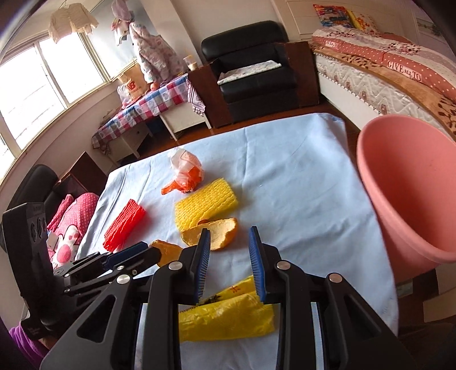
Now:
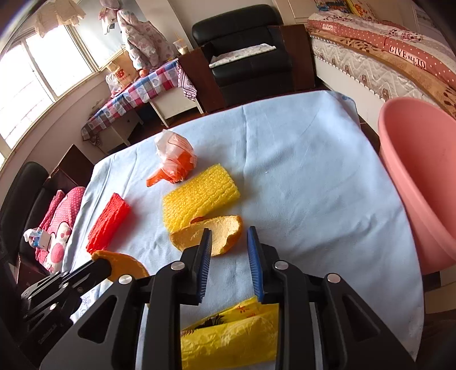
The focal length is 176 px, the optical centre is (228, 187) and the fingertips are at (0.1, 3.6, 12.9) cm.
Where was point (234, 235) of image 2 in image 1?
[231, 232]
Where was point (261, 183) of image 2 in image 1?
[256, 194]
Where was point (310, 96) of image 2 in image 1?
[303, 119]
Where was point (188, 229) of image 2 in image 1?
[196, 229]
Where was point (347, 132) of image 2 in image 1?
[331, 151]
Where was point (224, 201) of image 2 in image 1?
[225, 207]
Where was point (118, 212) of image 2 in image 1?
[135, 215]
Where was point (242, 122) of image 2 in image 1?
[244, 142]
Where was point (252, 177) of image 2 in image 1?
[249, 189]
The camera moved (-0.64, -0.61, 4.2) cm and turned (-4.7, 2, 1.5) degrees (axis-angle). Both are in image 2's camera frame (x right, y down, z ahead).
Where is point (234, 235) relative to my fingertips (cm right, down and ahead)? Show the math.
In image 1: (231, 232)
Lens distortion: small
With the camera's turn undone = (231, 232) rotated by (4.7, -2, -1.5) degrees = (226, 217)
Disparity in y = 217 − 235 = -18 px
Pixels from centre = 217 − 187 = 30 px
Depth = (focal length × move down − pixels from centre × move ahead) ÷ disparity = (176 × (-0.61) − 30 × 4.2) ÷ (-18) = (-107.36 − 126) ÷ (-18) = -233.36 ÷ (-18) = 13.0 cm
Right of the camera = (x − centre x) × depth ÷ focal length = (234 − 228) × 13.0 ÷ 176 = 0.4 cm
Down from the camera = (y − centre y) × depth ÷ focal length = (235 − 187) × 13.0 ÷ 176 = 3.5 cm
Offset = (right, down, depth) − fingertips = (0.4, 3.5, 13.0) − (0.1, 3.6, 12.9) = (0.3, -0.1, 0.1) cm
Between the fingers? yes
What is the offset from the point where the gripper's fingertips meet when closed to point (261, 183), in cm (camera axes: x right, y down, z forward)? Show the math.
In image 1: (256, 194)
Lens distortion: too large to triangulate
Depth ≈ 17.1 cm
Right of the camera = (x − centre x) × depth ÷ focal length = (261 − 228) × 17.1 ÷ 176 = 3.2 cm
Down from the camera = (y − centre y) × depth ÷ focal length = (183 − 187) × 17.1 ÷ 176 = -0.4 cm
Offset = (right, down, depth) − fingertips = (3.2, -0.4, 17.1) − (0.1, 3.6, 12.9) = (3.1, -4.0, 4.2) cm
Between the fingers? no
